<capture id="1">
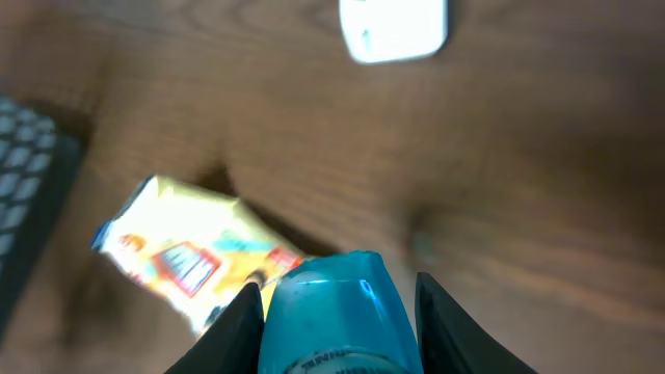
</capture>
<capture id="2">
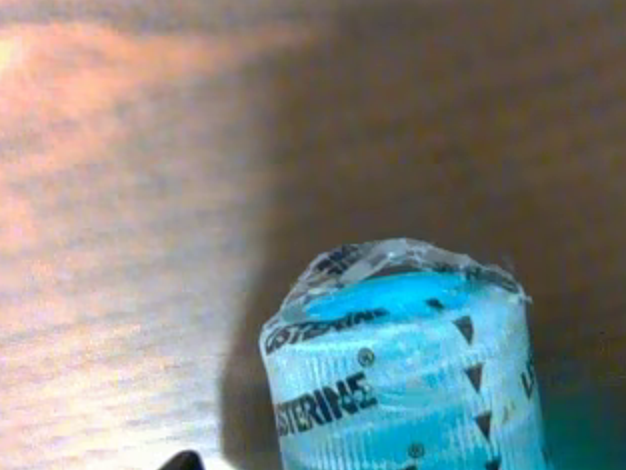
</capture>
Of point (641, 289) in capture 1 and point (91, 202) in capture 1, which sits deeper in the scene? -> Point (91, 202) in capture 1
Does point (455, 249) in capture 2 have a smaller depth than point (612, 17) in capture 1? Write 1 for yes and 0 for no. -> 1
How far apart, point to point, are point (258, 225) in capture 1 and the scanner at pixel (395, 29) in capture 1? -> 21.4 cm
